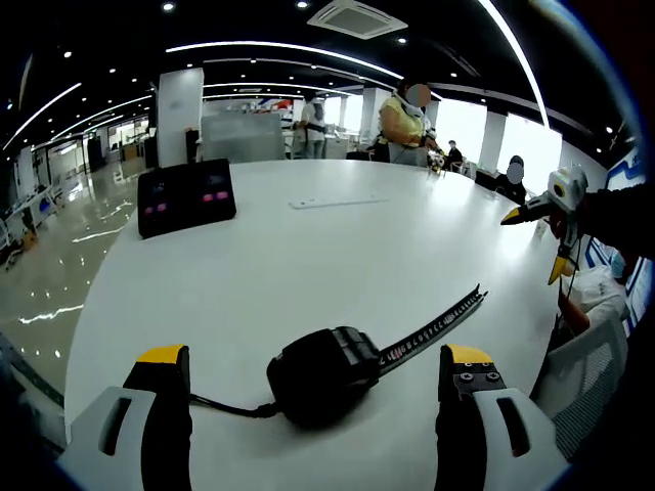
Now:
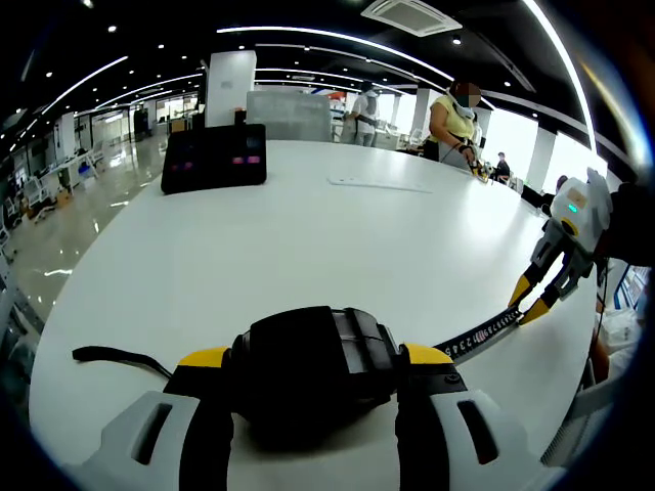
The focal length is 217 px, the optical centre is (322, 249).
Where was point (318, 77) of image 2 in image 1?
[265, 87]
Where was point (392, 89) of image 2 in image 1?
[338, 92]
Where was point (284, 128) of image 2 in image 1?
[237, 148]
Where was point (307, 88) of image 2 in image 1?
[254, 100]
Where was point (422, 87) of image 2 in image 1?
[368, 87]
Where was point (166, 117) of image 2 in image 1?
[118, 143]
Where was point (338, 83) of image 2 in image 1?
[284, 91]
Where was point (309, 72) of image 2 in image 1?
[256, 83]
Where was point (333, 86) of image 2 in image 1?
[279, 95]
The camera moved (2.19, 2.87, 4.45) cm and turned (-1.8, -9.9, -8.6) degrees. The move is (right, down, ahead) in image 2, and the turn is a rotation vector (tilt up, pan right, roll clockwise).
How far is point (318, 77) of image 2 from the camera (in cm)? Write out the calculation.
Match in image 1: (265, 87)
Lens distortion: too large to triangulate
Estimated depth: about 515.7 cm
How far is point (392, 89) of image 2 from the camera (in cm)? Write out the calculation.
Match in image 1: (338, 92)
Lens distortion: too large to triangulate
Estimated depth: about 520.0 cm
